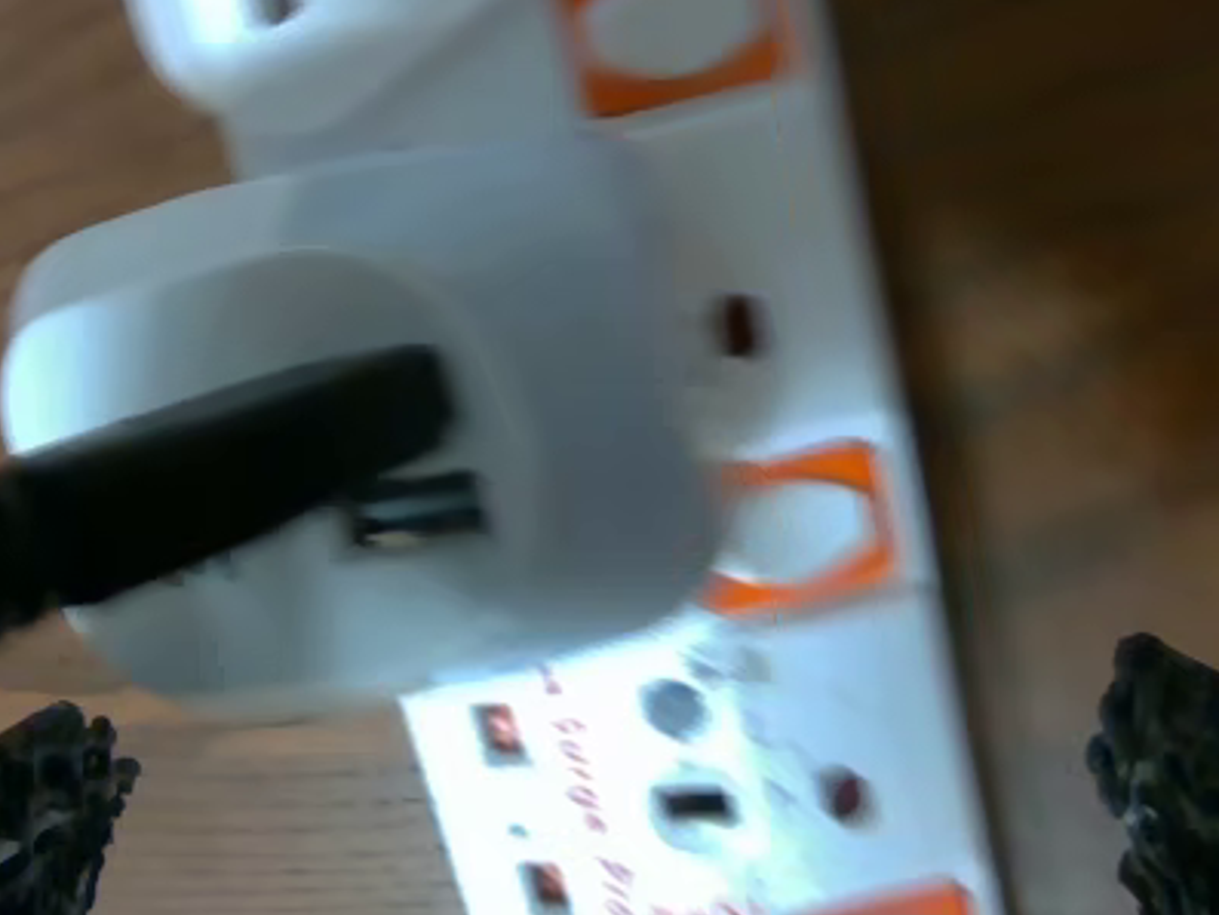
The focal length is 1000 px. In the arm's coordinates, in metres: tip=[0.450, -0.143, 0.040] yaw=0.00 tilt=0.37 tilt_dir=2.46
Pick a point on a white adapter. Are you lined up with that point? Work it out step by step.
White adapter: pixel (483, 256)
Spot straight below the gripper: (625, 647)
Offset right in the picture: about -0.003 m
Offset up in the picture: about 0.048 m
Picture right, in the arm's axes = (cos(yaw), sin(yaw)) = (cos(0.00), sin(0.00)) = (1.000, 0.000)
Picture up, in the arm's axes = (-sin(yaw), cos(yaw)) = (0.000, 1.000)
Move = offset right * picture right + offset up * picture up = -0.003 * (1.000, 0.000) + 0.048 * (0.000, 1.000) = (-0.003, 0.048) m
Goal = tip + move = (0.450, -0.143) + (-0.003, 0.048) = (0.447, -0.095) m
Distance to move = sqrt((-0.003)^2 + 0.048^2) = 0.048 m
Lined up (within 0.02 m)? 0.048 >= 0.02, so no
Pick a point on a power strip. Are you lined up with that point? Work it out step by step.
Power strip: pixel (707, 781)
Spot straight below the gripper: (625, 647)
Offset right in the picture: about 0.011 m
Offset up in the picture: about -0.017 m
Picture right, in the arm's axes = (cos(yaw), sin(yaw)) = (cos(0.00), sin(0.00)) = (1.000, 0.000)
Picture up, in the arm's axes = (-sin(yaw), cos(yaw)) = (0.000, 1.000)
Move = offset right * picture right + offset up * picture up = 0.011 * (1.000, 0.000) + (-0.017) * (0.000, 1.000) = (0.011, -0.017) m
Goal = tip + move = (0.450, -0.143) + (0.011, -0.017) = (0.461, -0.160) m
Distance to move = sqrt(0.011^2 + (-0.017)^2) = 0.02025 m
Lined up (within 0.02 m)? 0.02025 >= 0.02, so no
